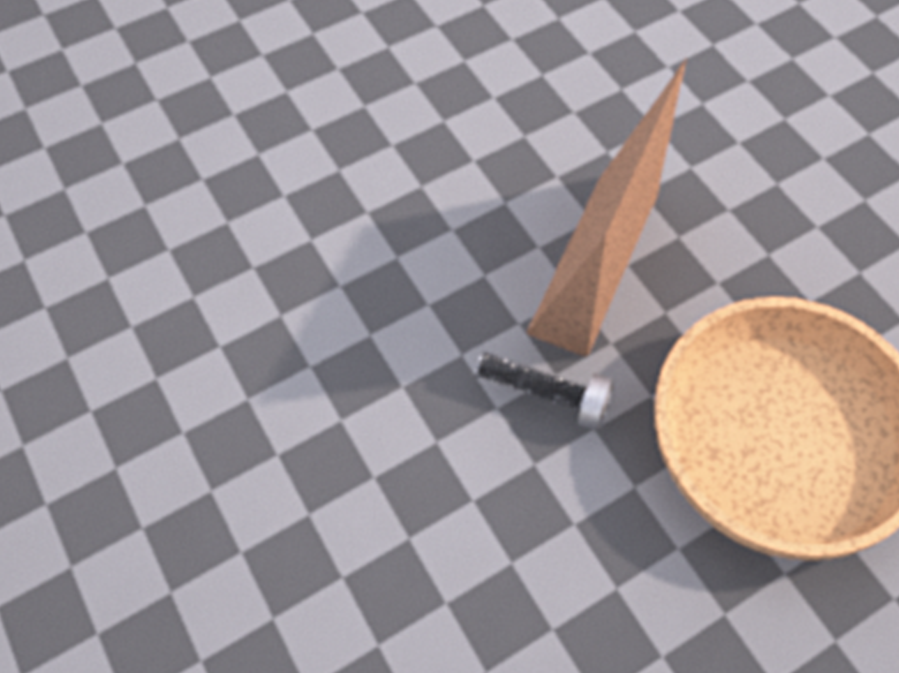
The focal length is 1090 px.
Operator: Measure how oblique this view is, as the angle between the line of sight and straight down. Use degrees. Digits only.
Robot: 28
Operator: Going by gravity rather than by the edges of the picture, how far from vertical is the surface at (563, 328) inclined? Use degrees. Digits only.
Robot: 0
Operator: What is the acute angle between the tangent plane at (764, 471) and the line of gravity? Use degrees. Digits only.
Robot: 90
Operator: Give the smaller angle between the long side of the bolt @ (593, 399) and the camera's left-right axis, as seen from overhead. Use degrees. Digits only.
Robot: 21
